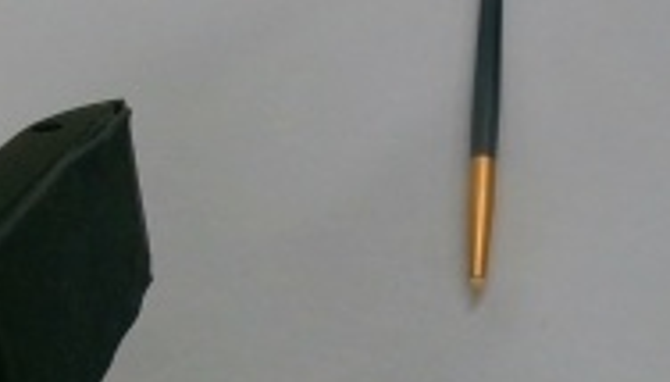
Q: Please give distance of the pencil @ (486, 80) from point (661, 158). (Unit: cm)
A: 5.6 centimetres
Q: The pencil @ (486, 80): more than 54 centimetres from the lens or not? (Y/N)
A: N
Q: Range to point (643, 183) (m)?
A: 0.218 metres
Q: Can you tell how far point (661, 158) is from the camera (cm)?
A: 22.1 centimetres
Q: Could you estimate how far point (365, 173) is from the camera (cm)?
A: 22.0 centimetres
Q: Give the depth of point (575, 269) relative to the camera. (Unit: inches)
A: 8.1 inches
